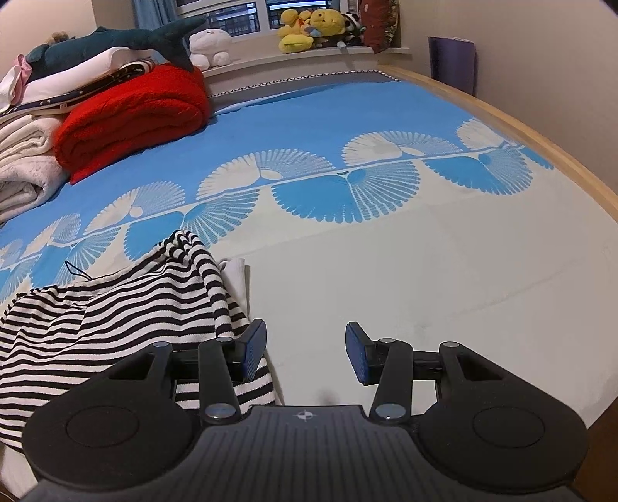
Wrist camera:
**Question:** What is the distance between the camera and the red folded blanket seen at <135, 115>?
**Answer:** It's about 67.9 cm away.

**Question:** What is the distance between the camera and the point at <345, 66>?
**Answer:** It's about 113.7 cm away.

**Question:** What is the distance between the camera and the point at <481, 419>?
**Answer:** It's about 4.8 cm away.

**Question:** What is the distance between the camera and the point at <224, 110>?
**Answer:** It's about 91.1 cm away.

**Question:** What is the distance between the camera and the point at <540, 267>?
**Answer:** It's about 30.4 cm away.

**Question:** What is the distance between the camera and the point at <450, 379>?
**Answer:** It's about 6.7 cm away.

